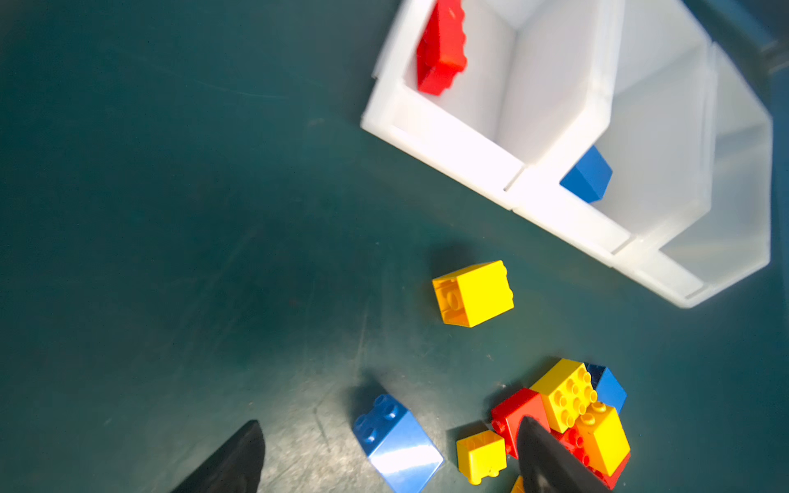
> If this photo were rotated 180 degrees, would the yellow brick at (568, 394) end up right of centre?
no
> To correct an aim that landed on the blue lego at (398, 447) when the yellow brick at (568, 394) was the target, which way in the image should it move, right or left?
right
